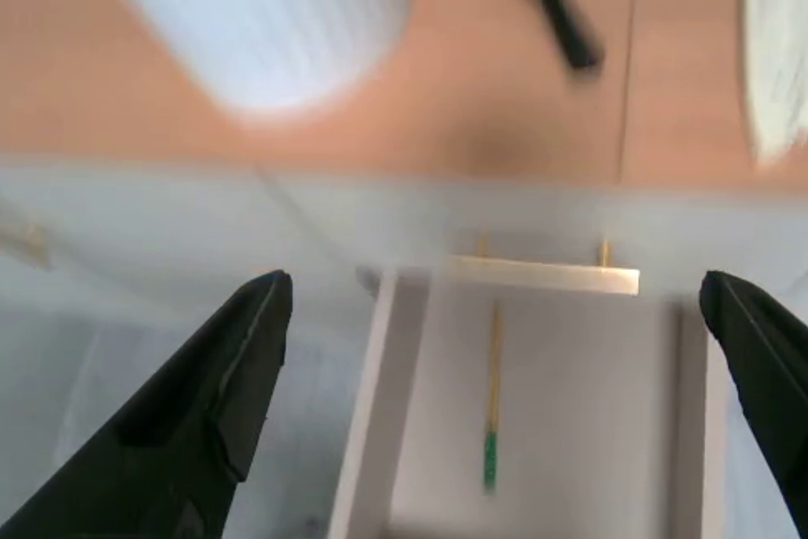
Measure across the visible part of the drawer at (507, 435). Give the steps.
Physical size ≈ 32.4 cm
Edges: (352, 428), (722, 446)
Size in the image = √((722 - 352)² + (446 - 428)²) = 370 px
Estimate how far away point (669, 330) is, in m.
0.59
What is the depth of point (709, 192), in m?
0.26
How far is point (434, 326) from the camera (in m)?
0.64
